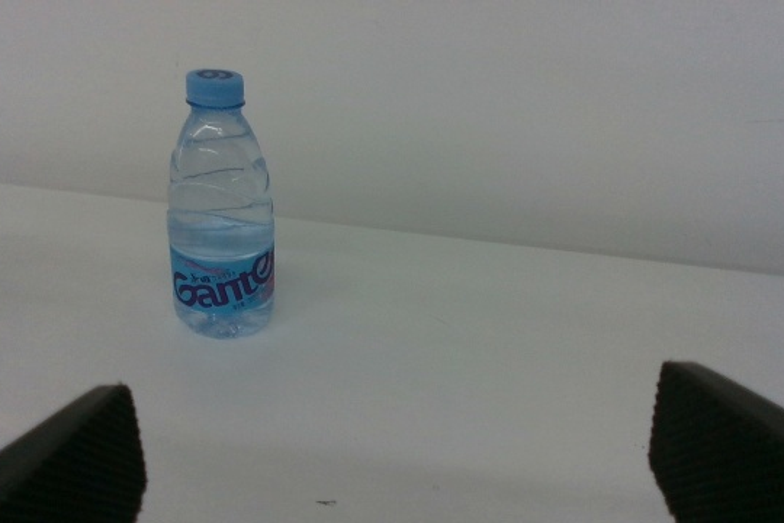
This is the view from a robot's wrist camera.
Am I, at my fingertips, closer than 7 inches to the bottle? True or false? false
